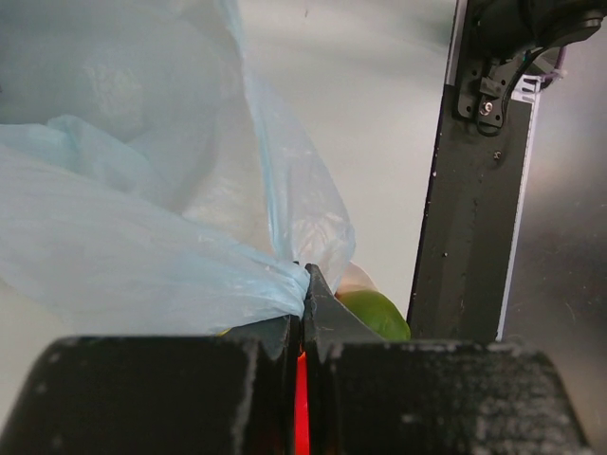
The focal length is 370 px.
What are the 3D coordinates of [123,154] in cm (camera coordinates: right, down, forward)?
(-16.4, -6.3, 33.3)

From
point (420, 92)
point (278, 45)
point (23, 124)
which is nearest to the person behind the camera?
point (23, 124)

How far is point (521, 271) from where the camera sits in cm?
44.5

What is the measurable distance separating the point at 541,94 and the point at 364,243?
28.4cm

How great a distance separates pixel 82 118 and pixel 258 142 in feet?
0.507

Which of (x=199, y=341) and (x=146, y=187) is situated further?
(x=146, y=187)

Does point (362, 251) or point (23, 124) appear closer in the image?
point (23, 124)

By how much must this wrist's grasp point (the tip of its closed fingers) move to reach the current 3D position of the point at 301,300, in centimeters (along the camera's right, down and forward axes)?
(0.0, 0.4, -4.1)

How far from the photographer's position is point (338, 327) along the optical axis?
0.087 metres

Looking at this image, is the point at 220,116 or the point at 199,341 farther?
the point at 220,116

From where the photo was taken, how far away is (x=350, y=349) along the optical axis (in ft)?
0.115

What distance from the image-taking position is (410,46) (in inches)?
15.58

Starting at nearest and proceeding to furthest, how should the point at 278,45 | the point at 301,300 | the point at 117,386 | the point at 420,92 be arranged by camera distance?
the point at 117,386 < the point at 301,300 < the point at 278,45 < the point at 420,92

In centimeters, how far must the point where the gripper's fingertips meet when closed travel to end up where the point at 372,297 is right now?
17.9

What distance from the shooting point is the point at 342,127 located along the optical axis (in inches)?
14.87

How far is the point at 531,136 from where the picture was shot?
0.439 meters

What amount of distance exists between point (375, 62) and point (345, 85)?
4.3 centimetres

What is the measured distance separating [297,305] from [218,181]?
0.271 meters

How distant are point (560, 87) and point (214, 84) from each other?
0.407 m

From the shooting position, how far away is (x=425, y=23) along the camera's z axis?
40.0 cm

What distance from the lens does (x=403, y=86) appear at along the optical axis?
1.296 feet

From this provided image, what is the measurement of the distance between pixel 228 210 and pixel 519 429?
339 mm

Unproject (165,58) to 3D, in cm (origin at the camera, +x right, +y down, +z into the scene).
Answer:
(-12.9, -15.2, 34.0)

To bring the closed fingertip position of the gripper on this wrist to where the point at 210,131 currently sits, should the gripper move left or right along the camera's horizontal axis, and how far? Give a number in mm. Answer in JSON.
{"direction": "left", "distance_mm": 89}

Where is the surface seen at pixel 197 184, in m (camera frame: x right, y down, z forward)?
(-0.101, -0.038, 0.348)

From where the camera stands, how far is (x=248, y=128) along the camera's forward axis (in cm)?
35.8

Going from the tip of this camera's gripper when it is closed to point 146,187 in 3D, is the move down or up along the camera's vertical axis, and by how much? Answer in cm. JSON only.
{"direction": "up", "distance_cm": 5.1}
